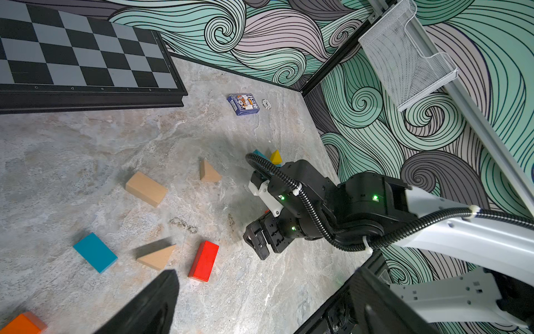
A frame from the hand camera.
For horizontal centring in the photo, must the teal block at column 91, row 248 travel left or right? right
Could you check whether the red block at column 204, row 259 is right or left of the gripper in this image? left
